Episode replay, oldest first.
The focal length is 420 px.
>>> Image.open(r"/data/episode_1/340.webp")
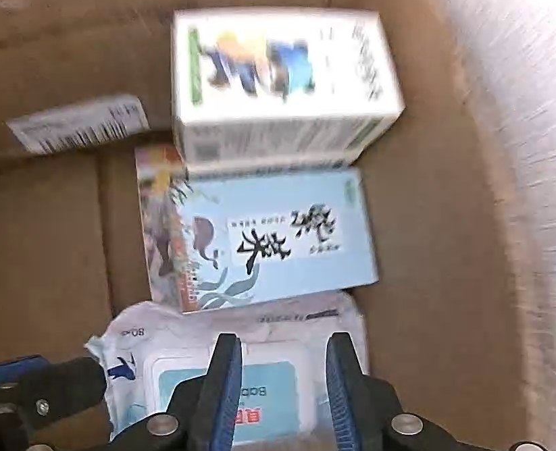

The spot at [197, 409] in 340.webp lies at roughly 81 mm from the camera.
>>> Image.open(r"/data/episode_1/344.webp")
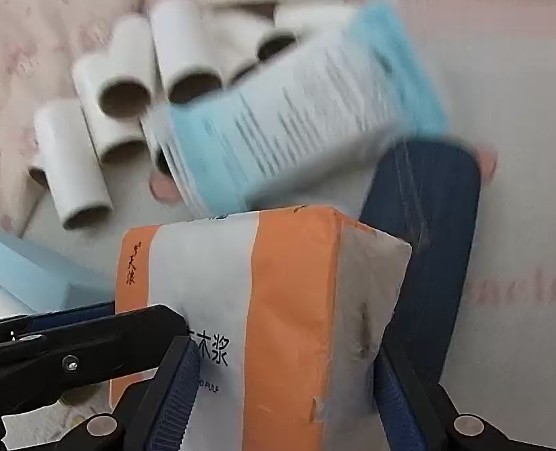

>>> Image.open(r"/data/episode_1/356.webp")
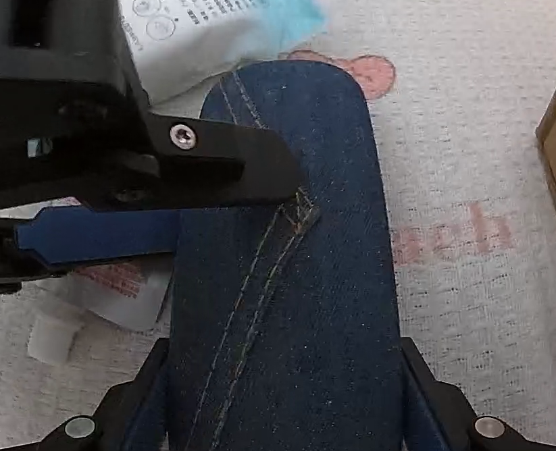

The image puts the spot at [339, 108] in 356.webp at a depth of 122 mm.
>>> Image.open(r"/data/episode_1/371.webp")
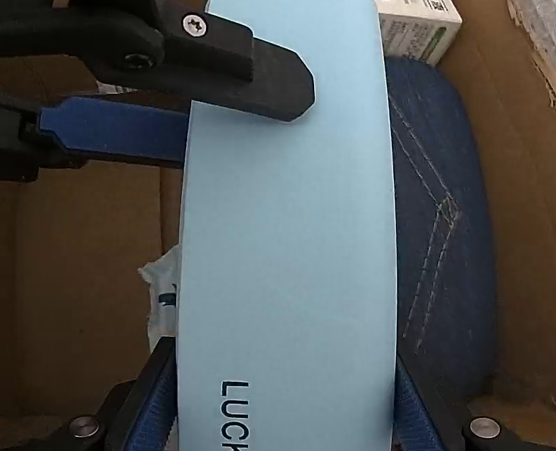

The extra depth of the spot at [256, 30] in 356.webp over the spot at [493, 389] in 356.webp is 35 mm.
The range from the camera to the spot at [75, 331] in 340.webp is 231 mm.
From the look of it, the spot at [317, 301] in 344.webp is 98 mm from the camera.
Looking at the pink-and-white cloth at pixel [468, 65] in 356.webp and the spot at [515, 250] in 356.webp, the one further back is the pink-and-white cloth at pixel [468, 65] in 356.webp.
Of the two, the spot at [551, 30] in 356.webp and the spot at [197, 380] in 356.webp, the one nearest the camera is the spot at [197, 380] in 356.webp.
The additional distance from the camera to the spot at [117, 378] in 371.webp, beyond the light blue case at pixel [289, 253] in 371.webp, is 125 mm.
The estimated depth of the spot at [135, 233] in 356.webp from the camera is 123 mm.
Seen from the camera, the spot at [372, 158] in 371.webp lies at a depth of 110 mm.
